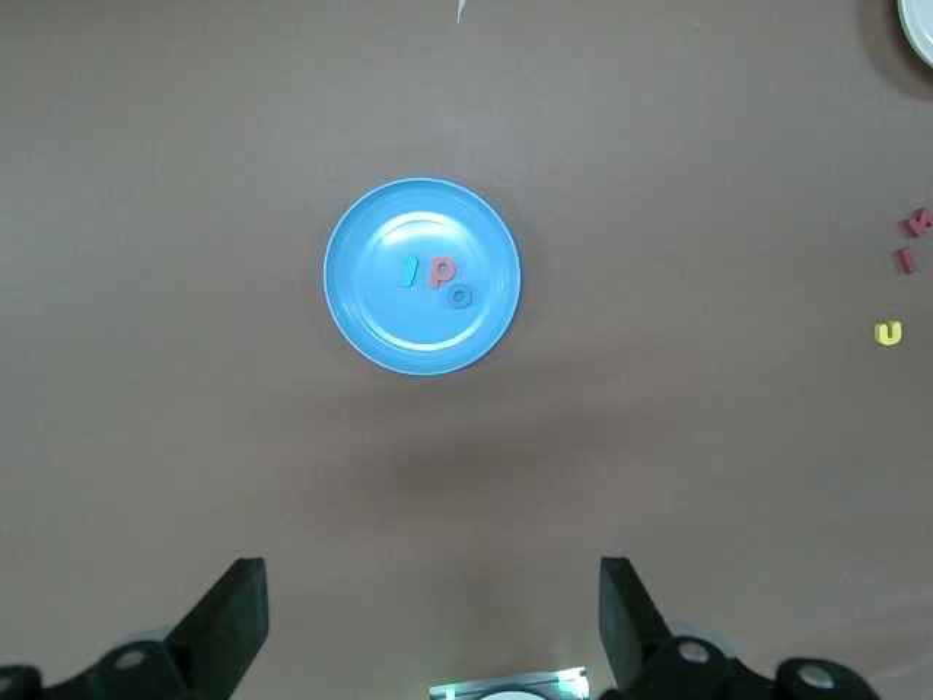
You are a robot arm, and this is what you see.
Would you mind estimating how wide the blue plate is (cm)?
roughly 19.6 centimeters

